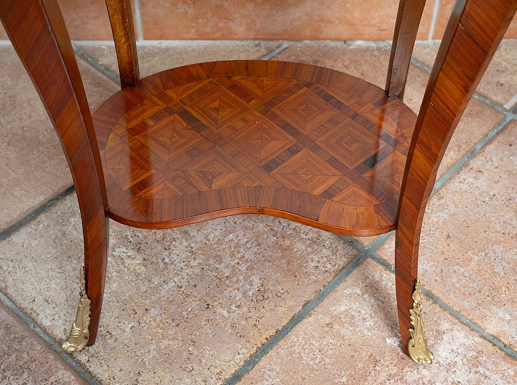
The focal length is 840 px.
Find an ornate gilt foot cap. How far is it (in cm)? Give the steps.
Location: (80, 321)
Endpoints: (75, 351), (84, 266)
Size in pixels = √((84 − 75)² + (351 − 266)²) = 85 px
Real size ≈ 8.8 cm
Depth = focal length × real size / size in pixels = 840 × 8.8 / 85 = 87.0 cm
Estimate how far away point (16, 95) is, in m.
1.168
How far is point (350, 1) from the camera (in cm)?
124.0
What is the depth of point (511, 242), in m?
0.997
